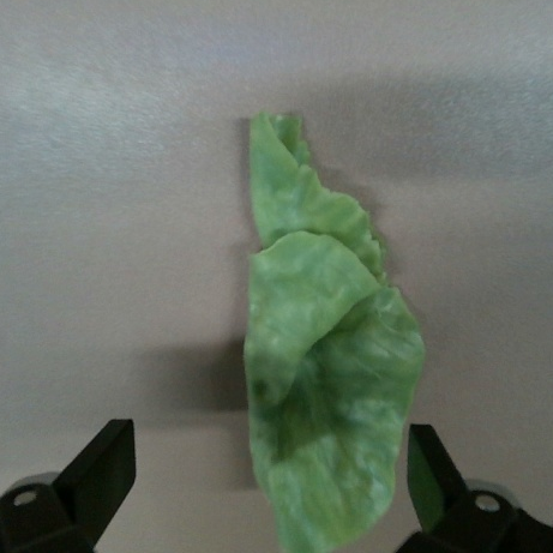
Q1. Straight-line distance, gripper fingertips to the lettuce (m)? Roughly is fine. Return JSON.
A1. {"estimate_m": 0.04}

